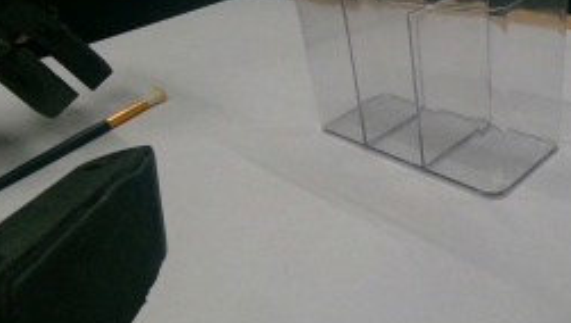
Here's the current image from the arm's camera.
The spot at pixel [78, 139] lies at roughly 0.36 meters from the camera.
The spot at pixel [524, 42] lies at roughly 0.18 meters from the camera.
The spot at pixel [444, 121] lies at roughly 0.21 meters from the camera.
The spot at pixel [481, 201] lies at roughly 0.21 meters from the camera.
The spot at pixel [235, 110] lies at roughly 0.36 meters from the camera.
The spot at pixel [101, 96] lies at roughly 0.44 meters from the camera.
